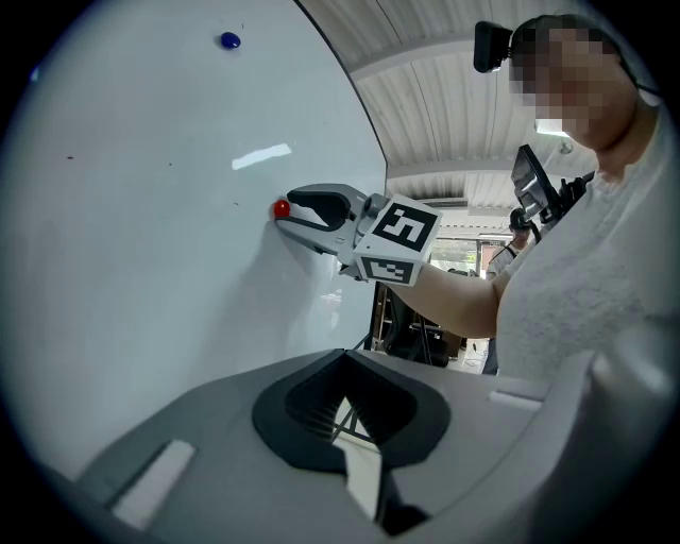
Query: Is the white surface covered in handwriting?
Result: No, it's mostly blank.
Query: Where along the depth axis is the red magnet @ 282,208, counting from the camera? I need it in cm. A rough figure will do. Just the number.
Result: 21
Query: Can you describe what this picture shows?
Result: A fisheye view from a gripper shows a person in a light-coloured top using another hand-held gripper with black-and-white square markers to reach a small red object on a whiteboard-like surface, with a blue one farther up.
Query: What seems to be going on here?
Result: Someone appears to be using a gripper to grab or place a small red object on a white board.
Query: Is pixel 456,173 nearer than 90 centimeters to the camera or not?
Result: No
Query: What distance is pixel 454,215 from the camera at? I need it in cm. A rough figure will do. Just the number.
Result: 318
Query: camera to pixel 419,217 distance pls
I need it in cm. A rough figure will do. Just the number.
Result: 15
